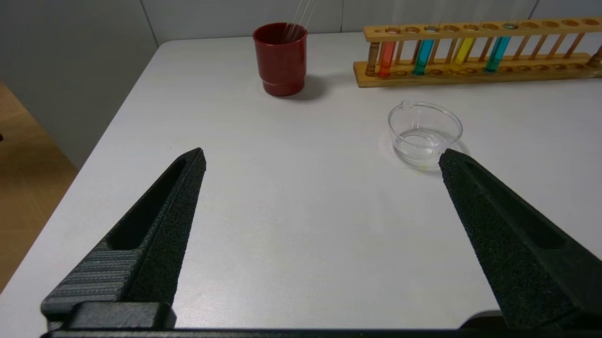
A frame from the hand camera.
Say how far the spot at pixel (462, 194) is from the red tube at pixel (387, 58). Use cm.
42.0 cm
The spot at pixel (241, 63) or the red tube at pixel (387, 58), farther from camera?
The spot at pixel (241, 63) lies farther out.
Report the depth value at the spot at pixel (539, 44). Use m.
Somewhere near 0.484 m.
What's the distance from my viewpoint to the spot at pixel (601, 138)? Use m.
0.401 m.
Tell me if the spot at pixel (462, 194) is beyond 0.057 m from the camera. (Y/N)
Y
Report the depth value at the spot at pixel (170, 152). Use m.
That's 0.410 m.
